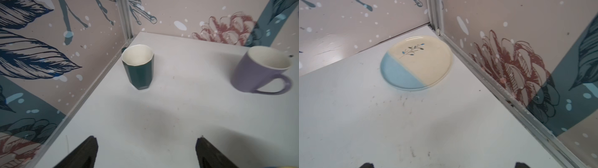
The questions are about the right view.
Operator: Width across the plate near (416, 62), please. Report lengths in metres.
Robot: 0.205m.
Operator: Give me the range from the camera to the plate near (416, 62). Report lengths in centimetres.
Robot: 40.3cm.
